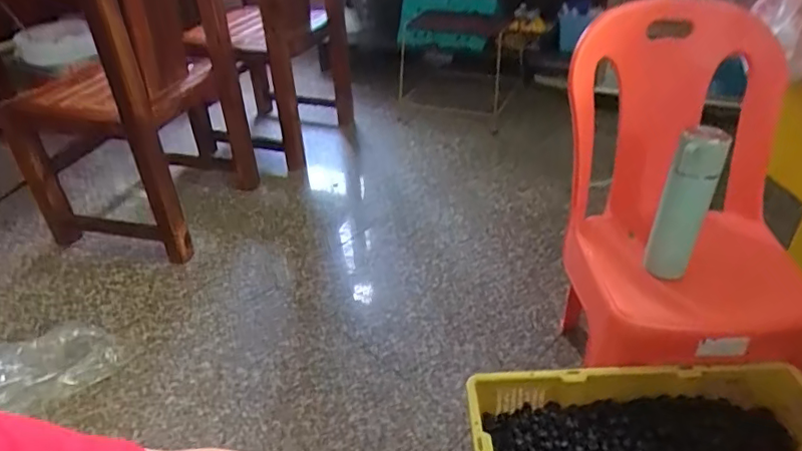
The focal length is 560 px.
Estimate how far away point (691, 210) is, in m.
0.834
